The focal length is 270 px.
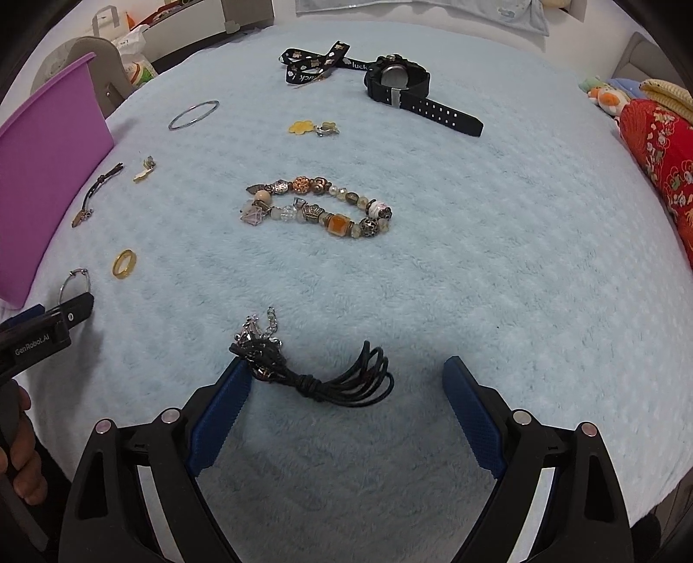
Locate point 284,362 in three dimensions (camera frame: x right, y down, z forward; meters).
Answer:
(-0.027, 0.028, 0.107)

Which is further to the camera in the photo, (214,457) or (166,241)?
(166,241)

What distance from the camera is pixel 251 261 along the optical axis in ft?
0.428

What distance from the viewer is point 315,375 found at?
0.347 ft

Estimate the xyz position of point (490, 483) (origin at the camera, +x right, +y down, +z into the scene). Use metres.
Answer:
(0.061, 0.080, 0.081)

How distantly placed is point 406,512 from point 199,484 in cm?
9.0

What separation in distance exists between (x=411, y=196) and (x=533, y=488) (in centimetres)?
15.2

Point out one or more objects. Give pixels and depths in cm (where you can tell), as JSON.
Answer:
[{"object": "black ribbon", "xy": [315, 65]}, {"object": "beaded bracelet", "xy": [320, 208]}, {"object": "black watch", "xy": [402, 82], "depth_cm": 21.3}]

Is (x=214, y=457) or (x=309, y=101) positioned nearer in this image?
(x=214, y=457)

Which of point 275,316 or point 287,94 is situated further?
point 287,94

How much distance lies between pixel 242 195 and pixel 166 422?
13.9 cm

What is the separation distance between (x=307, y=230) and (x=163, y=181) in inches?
5.98

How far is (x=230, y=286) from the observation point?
124 mm

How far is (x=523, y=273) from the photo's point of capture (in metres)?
0.124

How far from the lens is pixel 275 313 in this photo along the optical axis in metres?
0.118

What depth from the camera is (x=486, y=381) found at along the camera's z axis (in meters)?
0.101

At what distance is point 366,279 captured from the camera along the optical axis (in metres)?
0.124

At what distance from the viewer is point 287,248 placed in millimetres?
133
